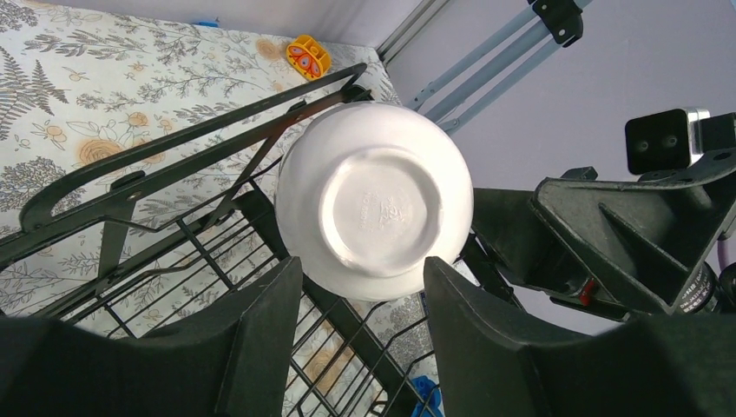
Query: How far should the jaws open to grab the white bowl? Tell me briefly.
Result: Around 98 millimetres, I'd say.
